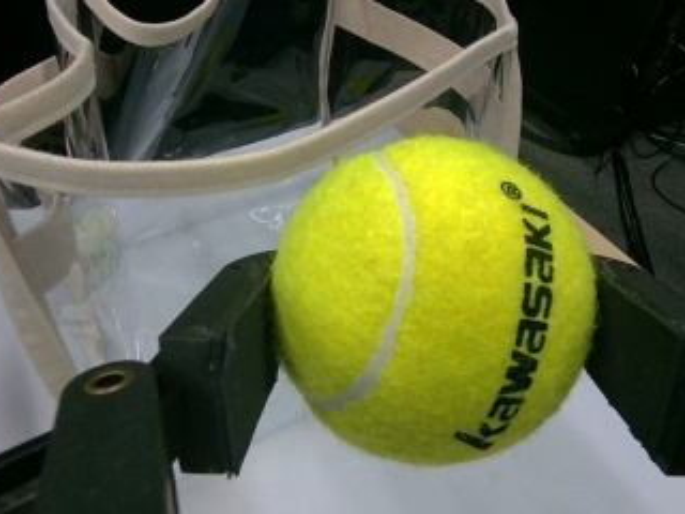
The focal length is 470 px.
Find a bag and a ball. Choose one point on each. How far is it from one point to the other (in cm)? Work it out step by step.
Bag: pixel (150, 146), depth: about 33.0 cm
Ball: pixel (435, 309), depth: about 6.9 cm
Offset across the image: about 19.6 cm
Depth offset = 33.0 - 6.9 = 26.1 cm
Distance = sqrt(offset across the image^2 + depth offset^2) = sqrt(19.6^2 + 26.1^2) = 32.6 cm
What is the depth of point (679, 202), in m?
1.417
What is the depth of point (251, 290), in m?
0.082
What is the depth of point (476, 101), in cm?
27.0
